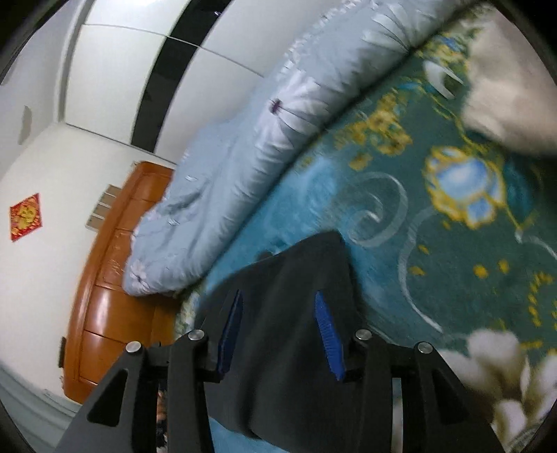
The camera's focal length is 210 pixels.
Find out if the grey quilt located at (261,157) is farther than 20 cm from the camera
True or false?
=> true
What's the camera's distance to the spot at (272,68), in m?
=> 1.092
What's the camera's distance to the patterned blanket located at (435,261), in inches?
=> 5.2
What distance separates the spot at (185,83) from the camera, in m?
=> 1.129
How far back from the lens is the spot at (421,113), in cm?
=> 16.6
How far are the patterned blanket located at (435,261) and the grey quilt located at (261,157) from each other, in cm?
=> 35.0
